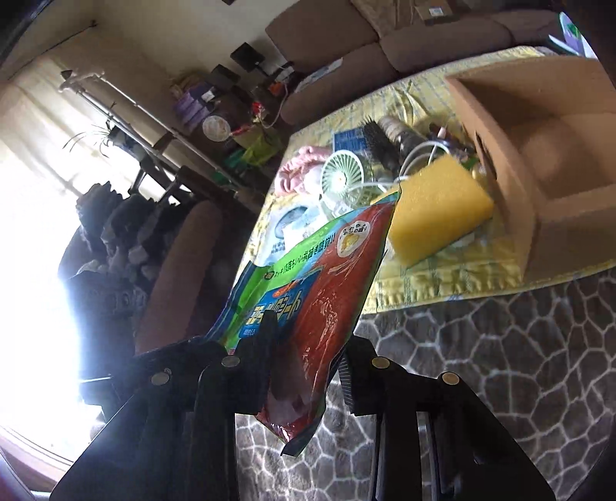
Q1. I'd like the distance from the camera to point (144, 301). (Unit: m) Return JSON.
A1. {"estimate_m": 0.70}

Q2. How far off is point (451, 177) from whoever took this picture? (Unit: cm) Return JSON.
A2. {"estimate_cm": 17}

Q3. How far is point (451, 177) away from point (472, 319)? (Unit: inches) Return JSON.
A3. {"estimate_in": 5}

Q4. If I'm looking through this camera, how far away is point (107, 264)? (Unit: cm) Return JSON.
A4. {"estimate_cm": 78}

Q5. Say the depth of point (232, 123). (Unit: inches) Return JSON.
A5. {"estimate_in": 58}

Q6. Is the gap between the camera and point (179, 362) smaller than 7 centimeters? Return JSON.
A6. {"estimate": false}

